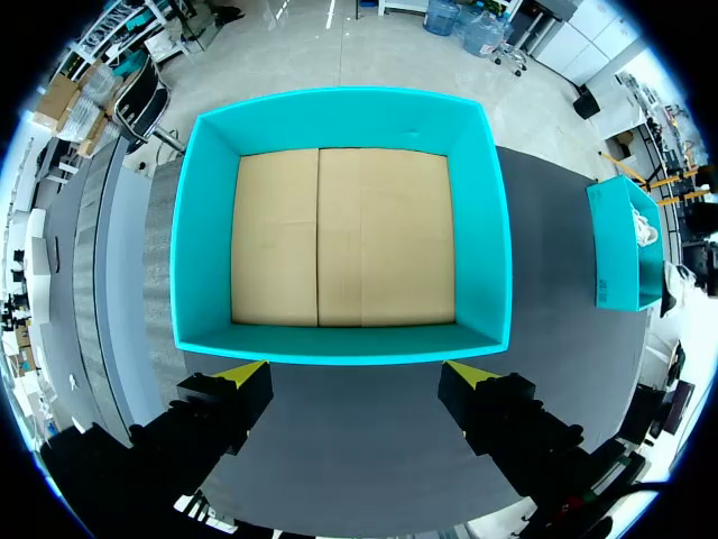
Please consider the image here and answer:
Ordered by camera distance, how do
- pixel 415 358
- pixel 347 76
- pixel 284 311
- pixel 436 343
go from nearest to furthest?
pixel 415 358, pixel 436 343, pixel 284 311, pixel 347 76

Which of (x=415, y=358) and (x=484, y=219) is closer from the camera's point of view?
(x=415, y=358)

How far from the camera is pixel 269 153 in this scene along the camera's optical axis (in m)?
0.34

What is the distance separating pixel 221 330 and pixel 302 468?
0.32 meters

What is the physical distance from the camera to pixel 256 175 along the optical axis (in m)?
0.34

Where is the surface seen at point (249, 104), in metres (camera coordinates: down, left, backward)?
(-0.208, 0.132, -0.213)

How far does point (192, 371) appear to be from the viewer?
13.59 inches

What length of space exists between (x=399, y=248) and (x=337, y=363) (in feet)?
0.65

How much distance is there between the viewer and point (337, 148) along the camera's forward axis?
0.34 meters

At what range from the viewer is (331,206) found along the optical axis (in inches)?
13.54

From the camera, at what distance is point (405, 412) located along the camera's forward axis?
0.35 m

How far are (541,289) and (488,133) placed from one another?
30.6 cm

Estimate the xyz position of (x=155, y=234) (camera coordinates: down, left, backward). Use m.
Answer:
(-0.084, 0.414, -0.350)

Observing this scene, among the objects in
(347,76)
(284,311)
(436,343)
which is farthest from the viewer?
(347,76)

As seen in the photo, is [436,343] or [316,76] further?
[316,76]

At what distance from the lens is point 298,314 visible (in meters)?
0.34

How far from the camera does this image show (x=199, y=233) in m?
0.26

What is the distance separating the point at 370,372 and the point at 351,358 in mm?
159

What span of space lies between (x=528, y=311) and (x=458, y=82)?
158.2cm

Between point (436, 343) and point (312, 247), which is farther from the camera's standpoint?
point (312, 247)

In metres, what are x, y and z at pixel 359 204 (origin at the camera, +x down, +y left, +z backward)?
(-0.105, -0.004, -0.344)

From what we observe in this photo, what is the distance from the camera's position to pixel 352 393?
346 millimetres

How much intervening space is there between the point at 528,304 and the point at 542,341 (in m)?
0.09
